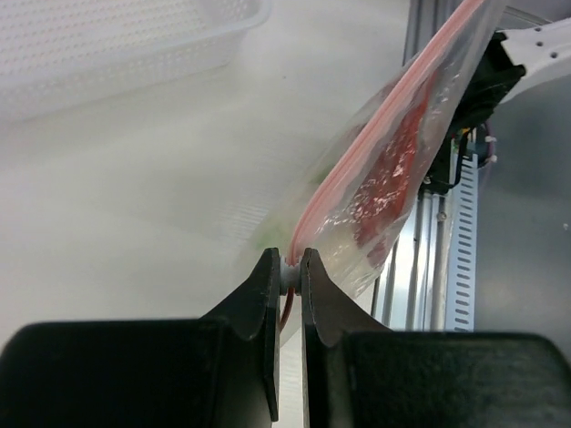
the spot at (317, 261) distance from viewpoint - 13 centimetres
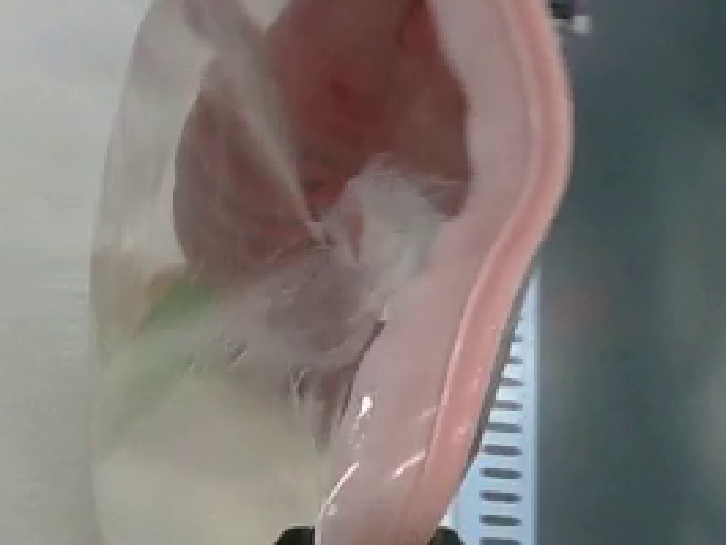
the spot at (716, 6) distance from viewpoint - 61 centimetres
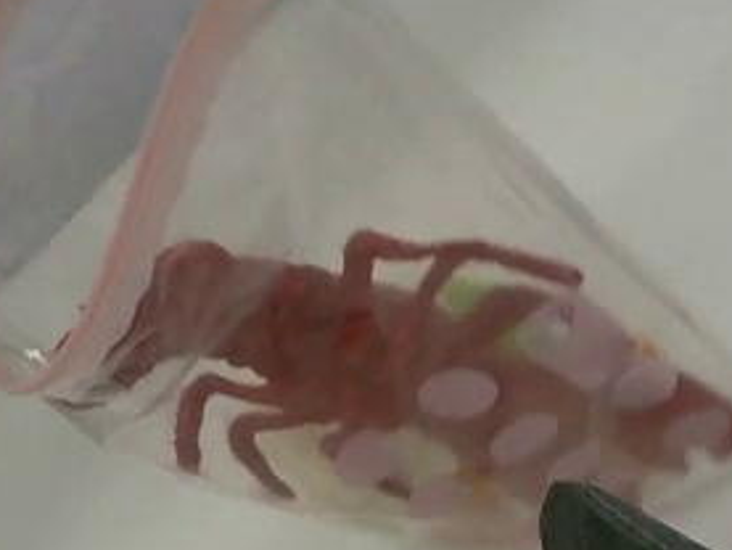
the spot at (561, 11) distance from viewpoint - 80 centimetres
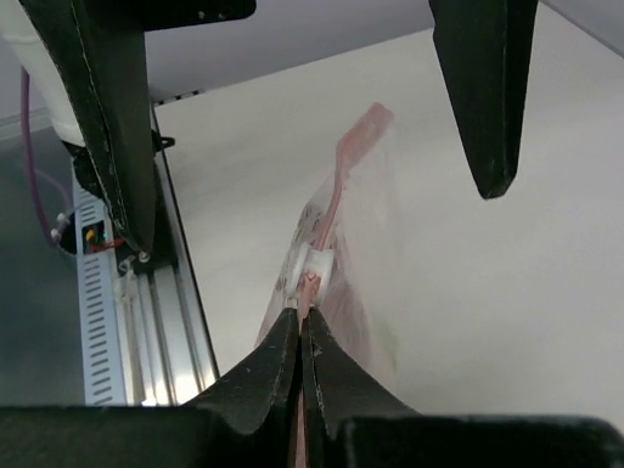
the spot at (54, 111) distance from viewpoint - 47 centimetres
